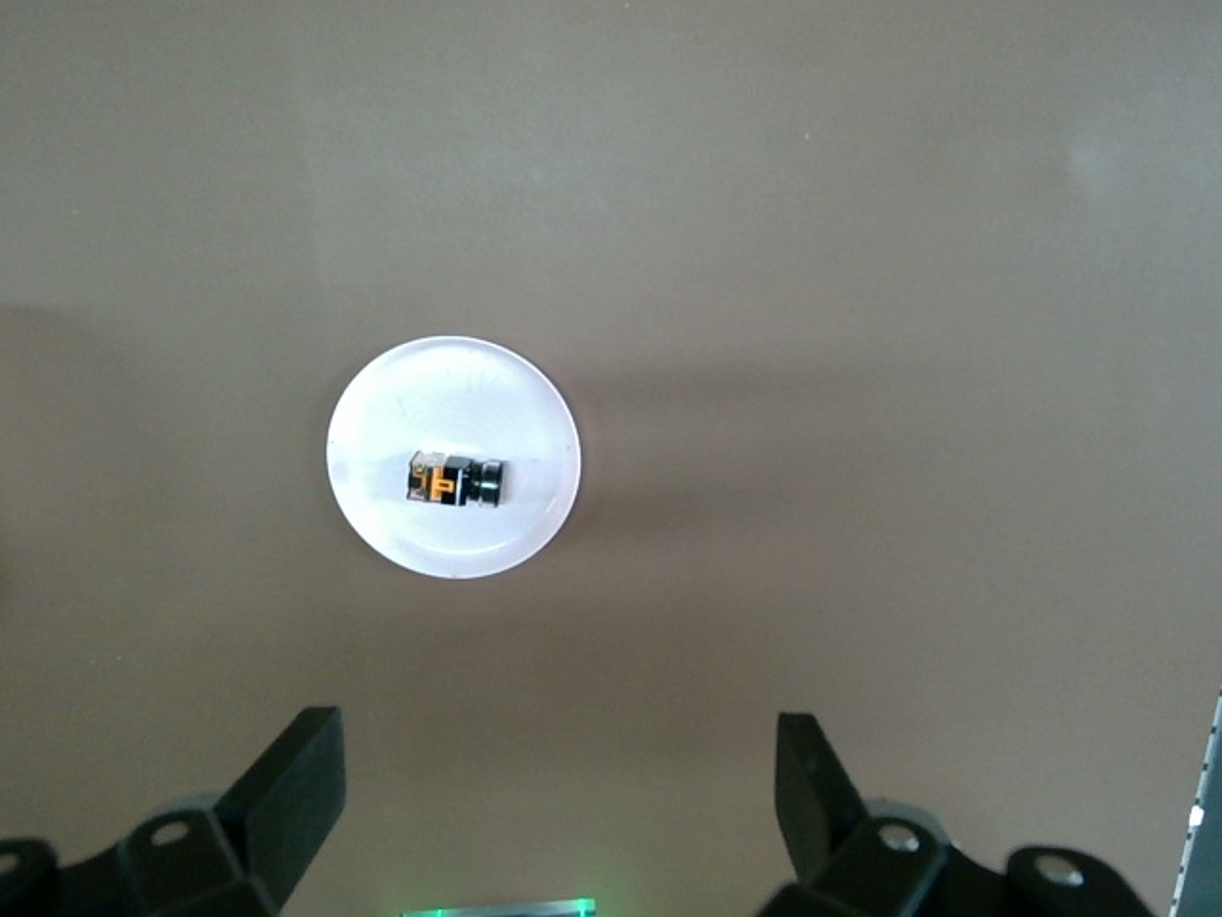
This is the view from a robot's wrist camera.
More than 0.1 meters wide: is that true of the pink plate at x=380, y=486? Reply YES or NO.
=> YES
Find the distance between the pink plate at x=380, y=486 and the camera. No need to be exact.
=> about 56 centimeters
